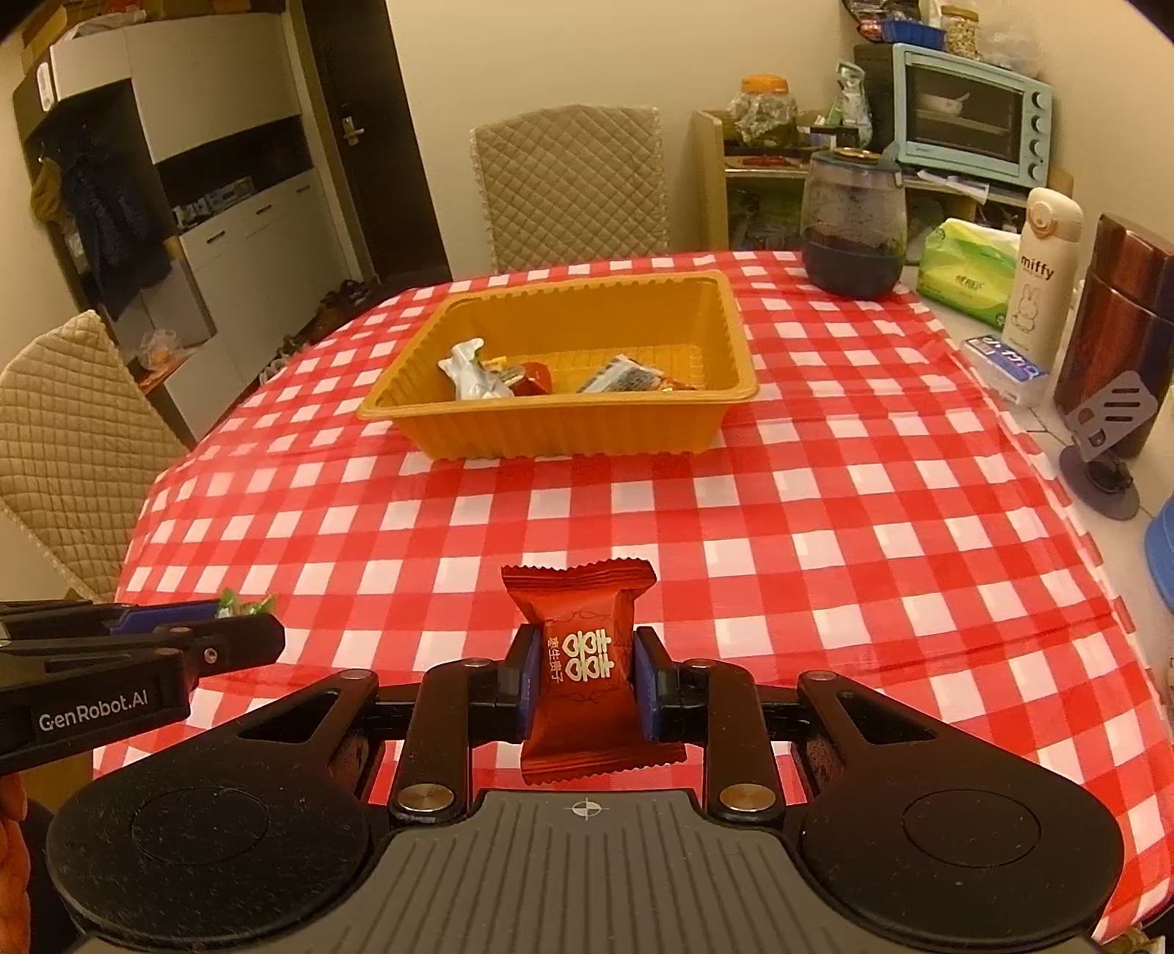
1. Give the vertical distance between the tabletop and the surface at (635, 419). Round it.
Its height is 4 cm.
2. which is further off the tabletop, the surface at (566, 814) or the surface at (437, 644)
It's the surface at (566, 814).
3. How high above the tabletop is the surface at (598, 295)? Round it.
Its height is 5 cm.
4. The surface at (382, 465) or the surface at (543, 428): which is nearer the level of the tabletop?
The surface at (382, 465) is lower.
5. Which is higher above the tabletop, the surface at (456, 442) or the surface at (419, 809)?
It's the surface at (419, 809).
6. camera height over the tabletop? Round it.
The camera is at 25 cm.
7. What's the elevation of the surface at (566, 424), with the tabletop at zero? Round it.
It's 4 cm up.
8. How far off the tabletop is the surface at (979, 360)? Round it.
It's 2 cm up.
